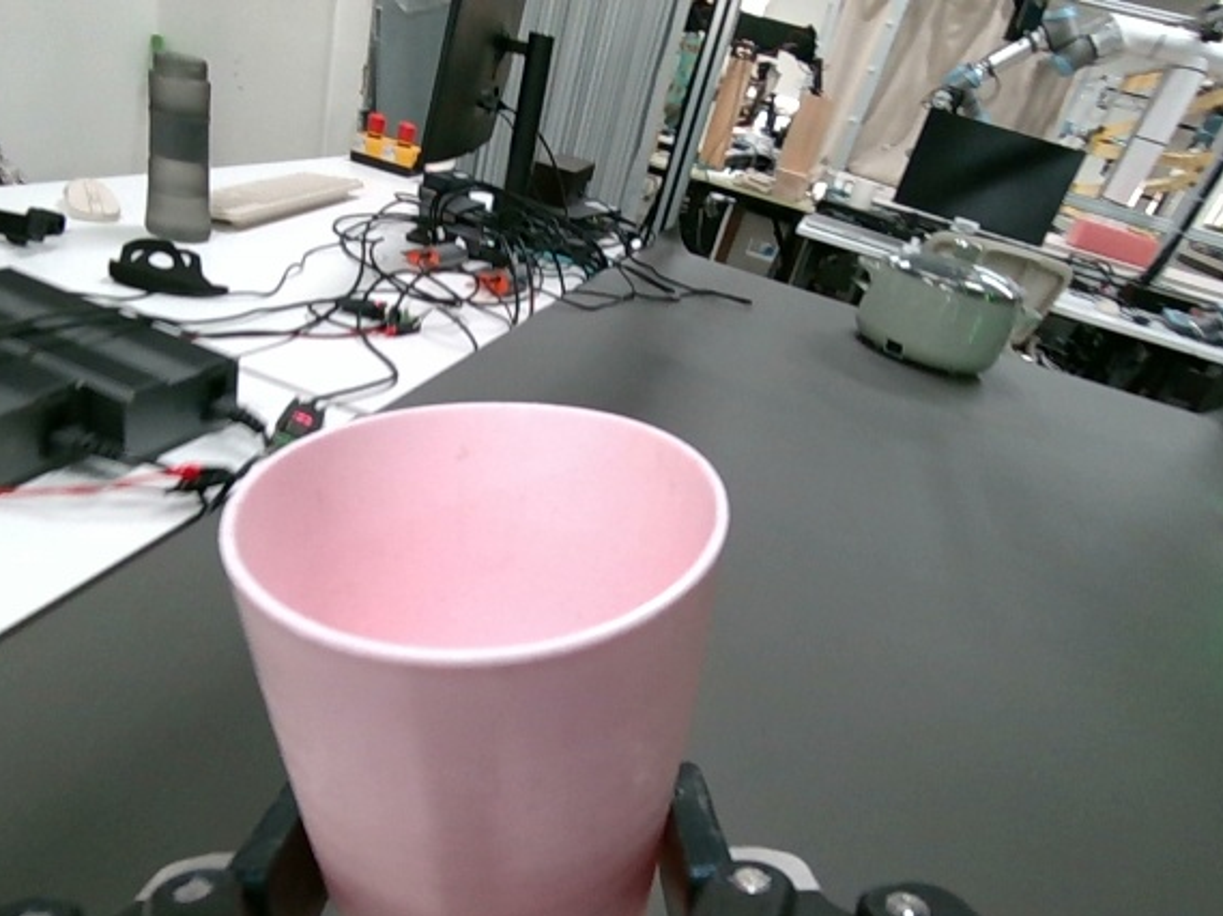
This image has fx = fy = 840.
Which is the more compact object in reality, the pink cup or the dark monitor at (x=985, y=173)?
the pink cup
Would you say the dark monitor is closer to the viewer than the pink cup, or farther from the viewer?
farther
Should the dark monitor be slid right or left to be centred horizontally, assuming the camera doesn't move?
left
